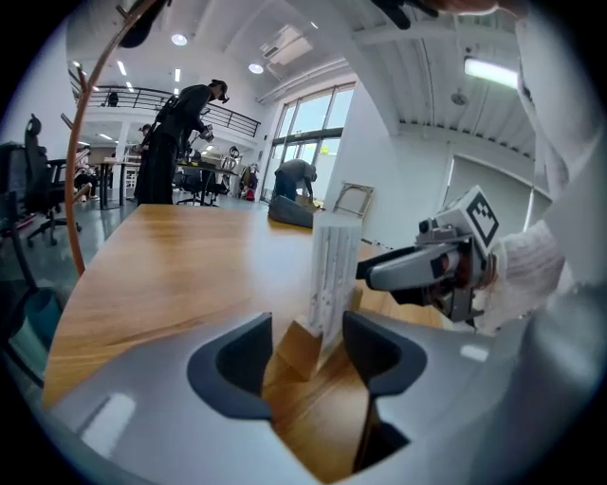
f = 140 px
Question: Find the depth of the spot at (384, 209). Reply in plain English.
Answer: Roughly 2.48m from the viewpoint.

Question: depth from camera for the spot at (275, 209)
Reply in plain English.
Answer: Maybe 0.73m.

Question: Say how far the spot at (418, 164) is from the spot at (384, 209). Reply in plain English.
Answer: About 1.07m, straight-line.

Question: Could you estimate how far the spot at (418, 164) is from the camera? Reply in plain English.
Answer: Depth: 1.97m.

